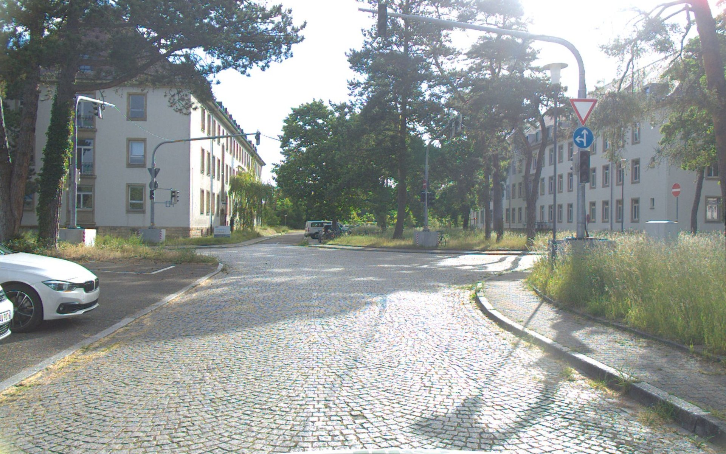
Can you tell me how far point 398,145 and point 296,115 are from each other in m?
17.3

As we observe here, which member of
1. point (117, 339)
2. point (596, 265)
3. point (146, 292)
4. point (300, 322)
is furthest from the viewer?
point (146, 292)

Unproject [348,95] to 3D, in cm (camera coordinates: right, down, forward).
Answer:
(-158, -917, 4600)

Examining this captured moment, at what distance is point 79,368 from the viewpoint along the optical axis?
6862mm

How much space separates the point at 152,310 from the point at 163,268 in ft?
27.3

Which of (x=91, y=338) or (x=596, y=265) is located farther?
(x=596, y=265)

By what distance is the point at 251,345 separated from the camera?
7.86 metres

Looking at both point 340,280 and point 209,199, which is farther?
point 209,199

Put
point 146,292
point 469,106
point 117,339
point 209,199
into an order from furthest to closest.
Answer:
point 209,199 → point 469,106 → point 146,292 → point 117,339

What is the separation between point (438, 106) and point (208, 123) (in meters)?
26.9

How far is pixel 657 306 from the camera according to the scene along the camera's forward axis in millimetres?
8333

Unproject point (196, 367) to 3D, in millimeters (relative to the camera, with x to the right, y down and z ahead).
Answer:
(-1879, 1495, 6636)

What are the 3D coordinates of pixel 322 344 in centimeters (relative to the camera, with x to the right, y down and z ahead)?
(-60, 149, 786)

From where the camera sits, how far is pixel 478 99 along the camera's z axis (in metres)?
38.2

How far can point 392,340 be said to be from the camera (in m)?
8.33

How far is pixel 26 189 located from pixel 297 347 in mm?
17861

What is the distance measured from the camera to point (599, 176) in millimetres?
64933

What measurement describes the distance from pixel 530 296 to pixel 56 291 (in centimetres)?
917

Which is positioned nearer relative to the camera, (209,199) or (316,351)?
(316,351)

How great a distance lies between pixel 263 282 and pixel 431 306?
225 inches

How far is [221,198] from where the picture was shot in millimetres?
65044

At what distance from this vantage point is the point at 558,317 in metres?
10.1

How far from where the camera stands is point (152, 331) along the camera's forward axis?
359 inches
